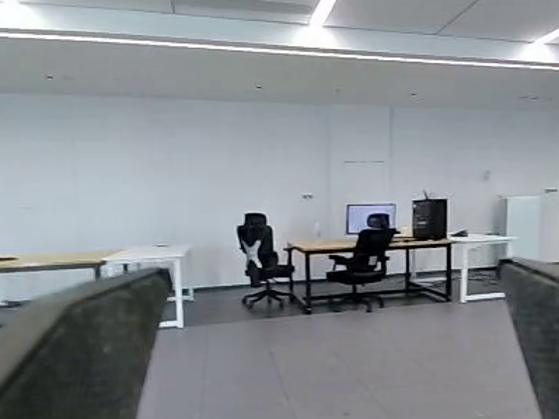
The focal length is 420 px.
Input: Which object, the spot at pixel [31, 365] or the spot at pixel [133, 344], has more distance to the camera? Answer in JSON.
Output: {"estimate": "spot at pixel [133, 344]"}
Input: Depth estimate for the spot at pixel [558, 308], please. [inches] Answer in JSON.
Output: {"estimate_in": 2.6}
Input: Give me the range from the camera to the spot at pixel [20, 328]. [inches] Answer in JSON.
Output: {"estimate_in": 2.4}
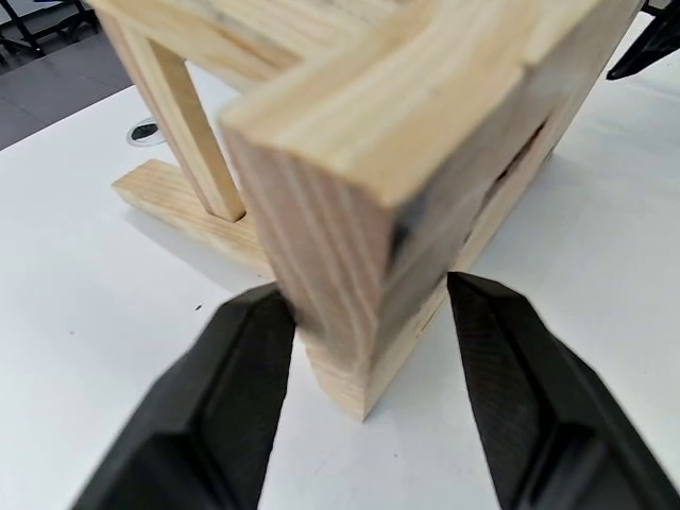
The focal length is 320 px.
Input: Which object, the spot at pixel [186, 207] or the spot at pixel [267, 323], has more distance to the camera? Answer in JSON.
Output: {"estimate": "spot at pixel [186, 207]"}
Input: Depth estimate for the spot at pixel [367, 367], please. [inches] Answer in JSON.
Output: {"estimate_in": 3.7}
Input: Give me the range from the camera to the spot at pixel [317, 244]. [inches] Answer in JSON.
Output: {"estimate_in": 2.4}
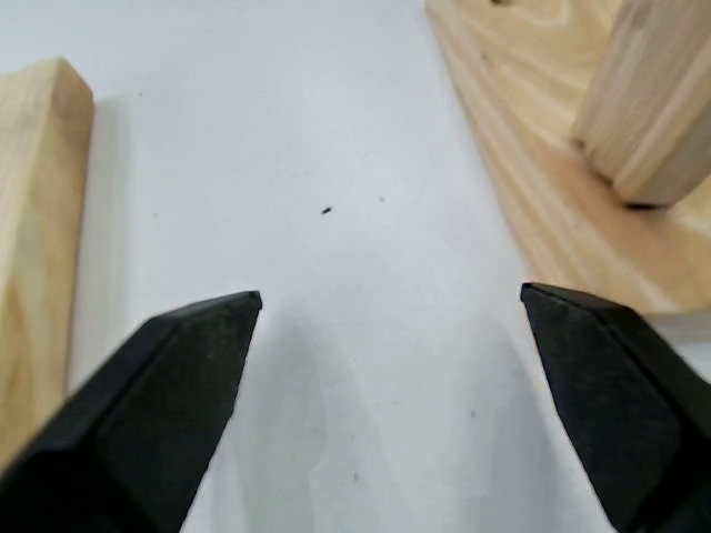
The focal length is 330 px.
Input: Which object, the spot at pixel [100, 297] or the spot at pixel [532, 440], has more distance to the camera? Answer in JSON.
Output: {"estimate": "spot at pixel [100, 297]"}
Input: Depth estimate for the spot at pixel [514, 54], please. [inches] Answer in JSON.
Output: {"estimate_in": 6.5}
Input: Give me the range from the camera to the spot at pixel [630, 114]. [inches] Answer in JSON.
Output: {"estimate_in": 4.3}
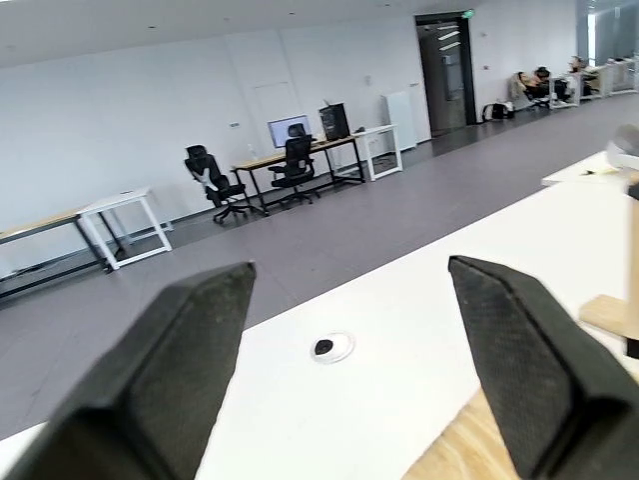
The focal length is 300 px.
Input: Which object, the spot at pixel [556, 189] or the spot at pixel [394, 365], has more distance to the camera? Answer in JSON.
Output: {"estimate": "spot at pixel [556, 189]"}
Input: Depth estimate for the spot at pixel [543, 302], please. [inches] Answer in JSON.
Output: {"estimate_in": 2.5}
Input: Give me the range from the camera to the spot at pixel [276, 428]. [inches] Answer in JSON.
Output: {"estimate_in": 12.6}
